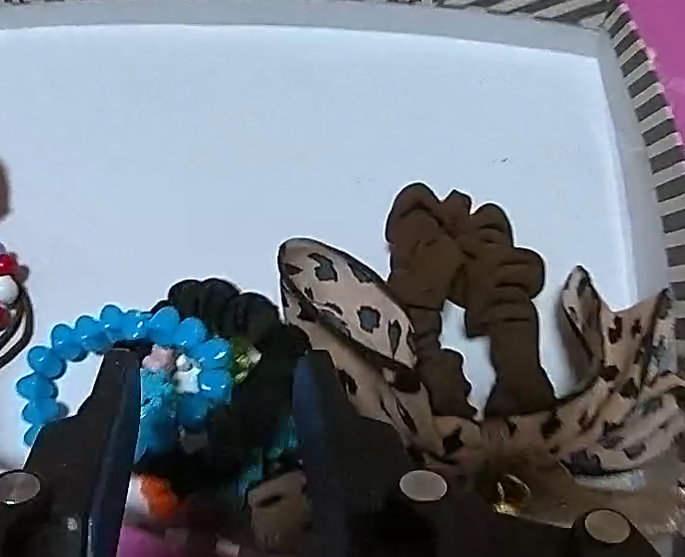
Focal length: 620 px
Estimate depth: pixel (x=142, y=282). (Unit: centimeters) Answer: 19.6
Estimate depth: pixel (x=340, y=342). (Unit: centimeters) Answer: 14.2
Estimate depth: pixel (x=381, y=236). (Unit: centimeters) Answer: 20.4
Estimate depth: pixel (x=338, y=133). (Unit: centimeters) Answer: 23.1
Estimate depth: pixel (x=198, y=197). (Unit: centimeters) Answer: 21.6
